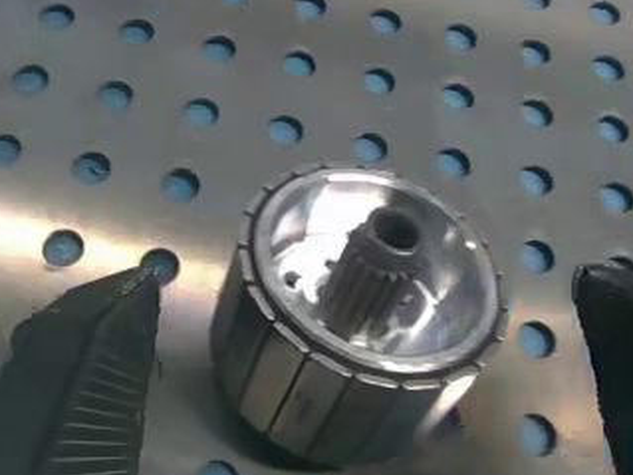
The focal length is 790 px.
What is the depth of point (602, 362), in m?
0.10
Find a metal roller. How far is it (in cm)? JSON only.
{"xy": [362, 311], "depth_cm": 9.4}
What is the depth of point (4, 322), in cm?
11.9
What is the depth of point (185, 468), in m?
0.11
